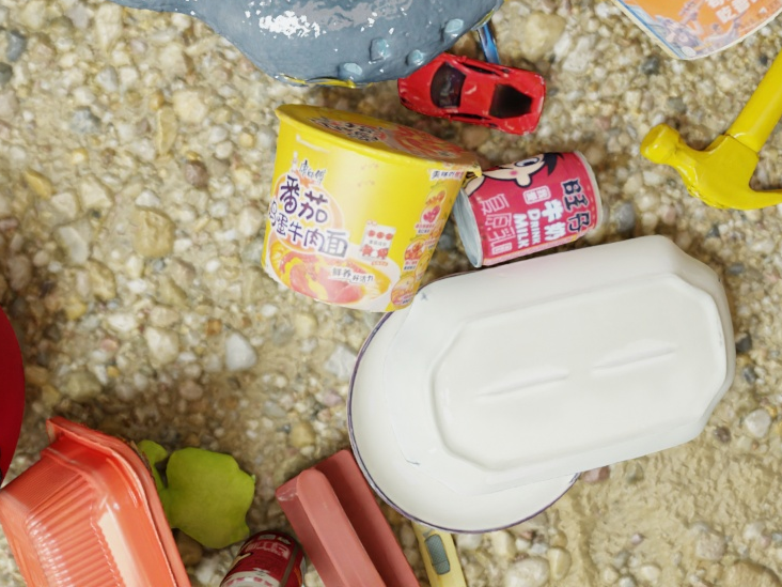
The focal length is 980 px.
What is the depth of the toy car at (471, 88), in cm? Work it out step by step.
Edge pixels: (399, 79), (542, 109)
Real span ≈ 10.5 cm
Span in the image = √((542 − 399)² + (109 − 79)²) = 146 px
Distance = focal length × real span / span in the image = 980 × 10.5 / 146 = 70.5 cm
